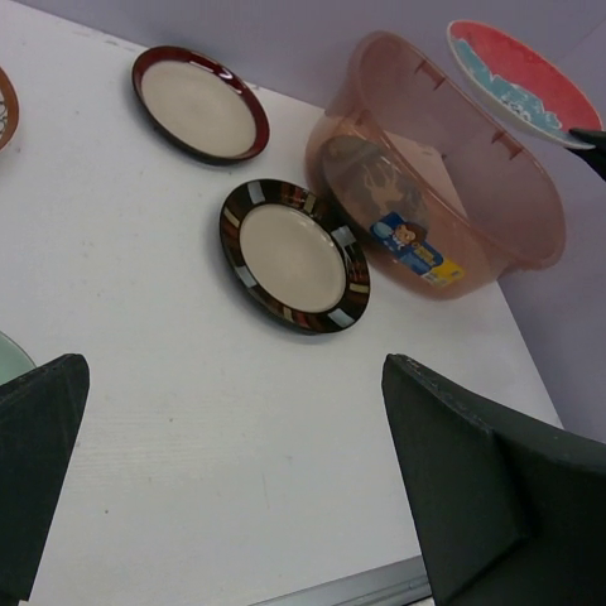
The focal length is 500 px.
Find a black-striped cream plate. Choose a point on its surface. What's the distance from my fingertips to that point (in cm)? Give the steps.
Where the fingertips would meet: at (233, 363), depth ≈ 14.9 cm
Black-striped cream plate: at (293, 253), depth ≈ 62.9 cm
Ahead = object depth - fingertip depth = 62.9 - 14.9 = 48.0 cm
Right of the fingertips ≈ 5.7 cm
Down from the fingertips ≈ -8.8 cm
Distance = √(ahead² + right² + down²) = √(48.0² + 5.7² + (-8.8)²) = 49.1 cm
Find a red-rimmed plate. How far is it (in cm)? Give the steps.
Location: (195, 100)
Edge pixels: (135, 63), (264, 148)
Size in pixels = √((264 - 135)² + (148 - 63)²) = 154 px
Physical size ≈ 19.8 cm
Depth = focal length × physical size / size in pixels = 500 × 19.8 / 154 = 64.3 cm
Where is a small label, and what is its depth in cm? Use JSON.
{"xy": [403, 236], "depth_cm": 64.4}
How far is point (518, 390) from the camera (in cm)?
75.1
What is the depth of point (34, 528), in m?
0.114
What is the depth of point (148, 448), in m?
0.427
